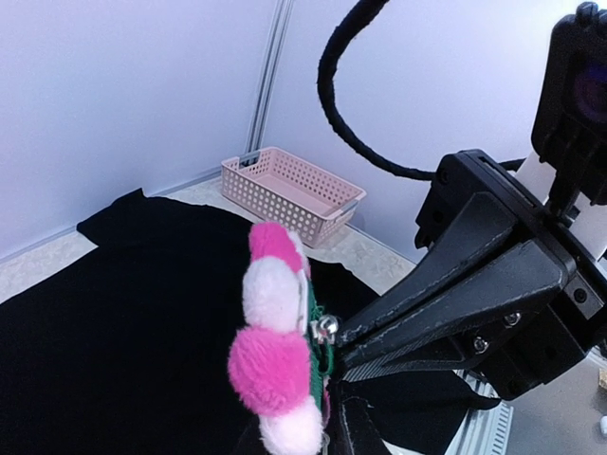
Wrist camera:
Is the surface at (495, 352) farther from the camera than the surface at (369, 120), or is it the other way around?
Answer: the surface at (369, 120)
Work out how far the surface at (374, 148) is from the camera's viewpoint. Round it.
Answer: 31 inches
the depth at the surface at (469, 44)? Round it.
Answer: 23 inches
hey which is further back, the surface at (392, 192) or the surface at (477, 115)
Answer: the surface at (392, 192)
